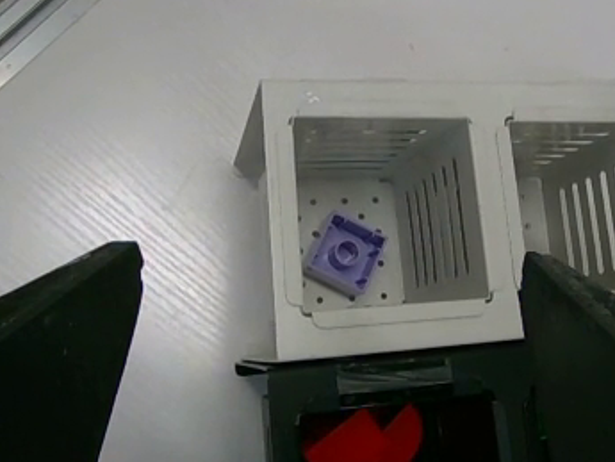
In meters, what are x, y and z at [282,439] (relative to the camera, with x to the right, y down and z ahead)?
(-0.008, 0.072, 0.249)

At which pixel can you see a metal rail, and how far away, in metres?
[52, 4], 0.408 metres

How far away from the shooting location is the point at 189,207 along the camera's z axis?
38.6 centimetres

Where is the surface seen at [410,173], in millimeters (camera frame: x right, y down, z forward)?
(53, -29, 352)

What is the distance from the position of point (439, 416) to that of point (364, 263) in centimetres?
8.8

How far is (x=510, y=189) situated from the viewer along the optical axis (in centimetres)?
28.0

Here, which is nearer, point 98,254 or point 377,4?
point 98,254

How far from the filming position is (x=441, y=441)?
1.042 feet

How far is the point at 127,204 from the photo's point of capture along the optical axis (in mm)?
380

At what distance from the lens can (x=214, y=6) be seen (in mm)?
407

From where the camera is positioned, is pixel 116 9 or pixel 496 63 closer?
pixel 116 9

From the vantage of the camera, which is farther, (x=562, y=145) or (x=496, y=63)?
(x=496, y=63)

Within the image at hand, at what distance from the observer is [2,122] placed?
0.375 metres

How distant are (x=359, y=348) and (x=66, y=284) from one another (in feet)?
0.508

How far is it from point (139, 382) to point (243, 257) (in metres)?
0.083

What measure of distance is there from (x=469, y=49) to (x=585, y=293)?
0.352 metres

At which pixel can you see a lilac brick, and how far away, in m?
[344,254], 0.365 m

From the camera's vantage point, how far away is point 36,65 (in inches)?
15.08

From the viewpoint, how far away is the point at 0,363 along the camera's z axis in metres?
0.097
